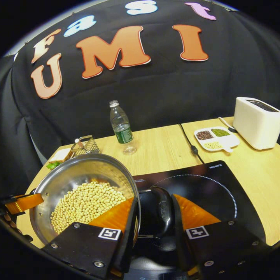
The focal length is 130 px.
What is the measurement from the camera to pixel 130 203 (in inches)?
4.81

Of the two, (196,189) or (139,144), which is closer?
(196,189)

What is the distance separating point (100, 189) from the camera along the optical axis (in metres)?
0.230

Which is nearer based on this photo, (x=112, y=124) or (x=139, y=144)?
(x=112, y=124)

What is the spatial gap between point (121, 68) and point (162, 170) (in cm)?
57.9

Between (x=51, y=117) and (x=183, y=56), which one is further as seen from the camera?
(x=51, y=117)

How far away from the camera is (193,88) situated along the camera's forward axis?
0.582 meters

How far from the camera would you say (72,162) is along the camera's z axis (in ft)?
0.836

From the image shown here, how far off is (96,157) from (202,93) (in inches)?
25.87

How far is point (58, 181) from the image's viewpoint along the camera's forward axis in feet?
0.780

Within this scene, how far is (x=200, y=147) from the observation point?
426 millimetres

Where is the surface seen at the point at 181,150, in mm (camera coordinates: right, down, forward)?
(153, 45, 443)

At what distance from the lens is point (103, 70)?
54.4 cm

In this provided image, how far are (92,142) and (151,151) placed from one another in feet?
0.838

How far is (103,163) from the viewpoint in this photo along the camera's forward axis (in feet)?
0.759

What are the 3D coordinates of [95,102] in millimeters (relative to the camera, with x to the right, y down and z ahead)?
(-257, -242, 650)

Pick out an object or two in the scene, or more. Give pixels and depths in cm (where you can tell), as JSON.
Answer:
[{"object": "pot", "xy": [85, 173], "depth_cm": 25.7}, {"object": "power cord", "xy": [192, 147]}, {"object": "white toaster", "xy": [257, 122]}, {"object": "black induction cooktop", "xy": [213, 186], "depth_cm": 21.8}]

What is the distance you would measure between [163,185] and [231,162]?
0.242 meters
